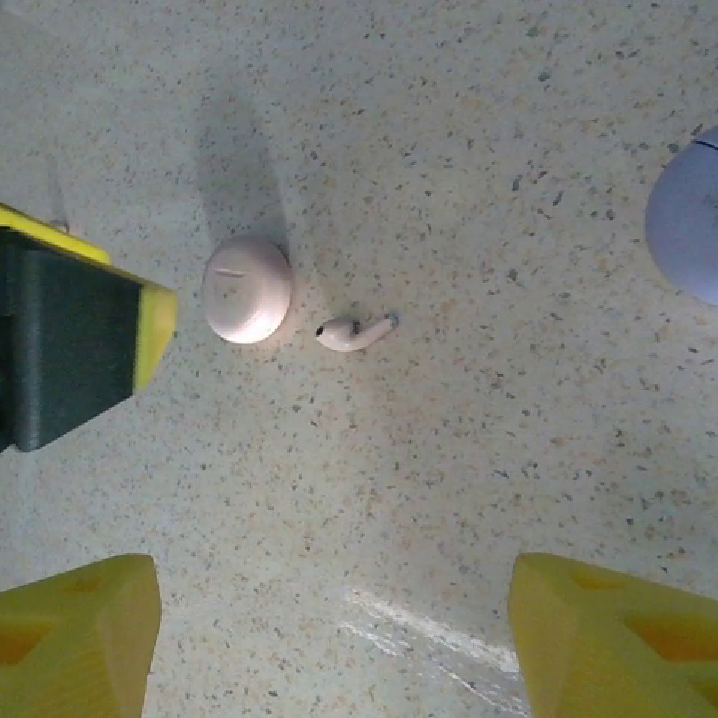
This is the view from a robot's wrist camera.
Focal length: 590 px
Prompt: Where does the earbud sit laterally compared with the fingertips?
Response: right 0.6 centimeters

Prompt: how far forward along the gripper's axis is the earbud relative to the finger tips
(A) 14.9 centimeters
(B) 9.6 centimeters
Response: A

